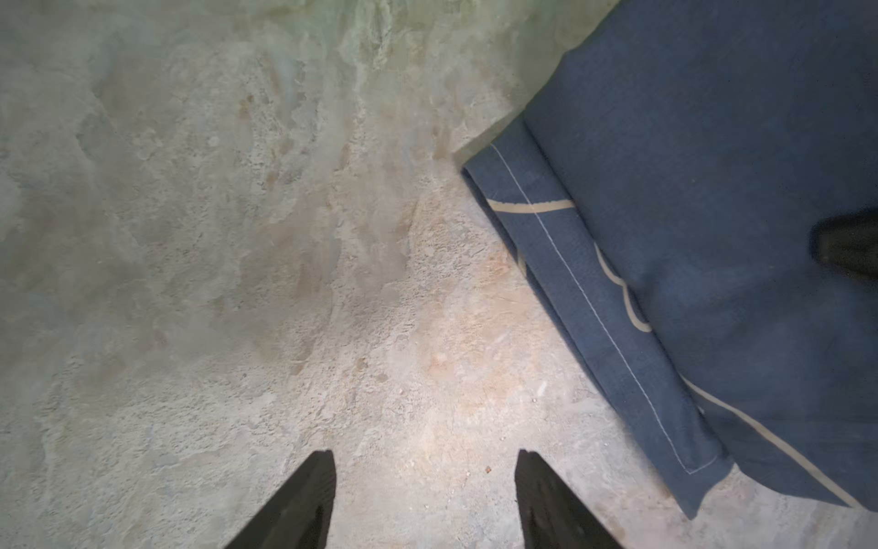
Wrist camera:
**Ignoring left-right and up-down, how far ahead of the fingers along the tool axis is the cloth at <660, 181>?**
approx. 0.067 m

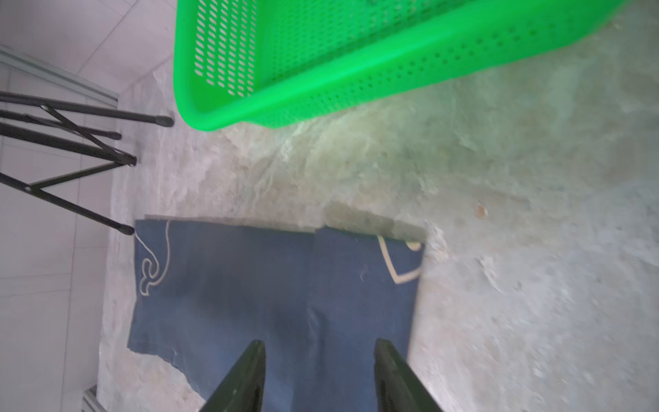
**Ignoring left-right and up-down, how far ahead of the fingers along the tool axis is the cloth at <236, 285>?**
approx. 0.184 m

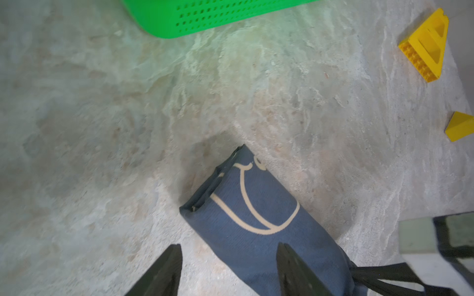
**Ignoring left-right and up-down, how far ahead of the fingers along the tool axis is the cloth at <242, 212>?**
approx. 0.056 m

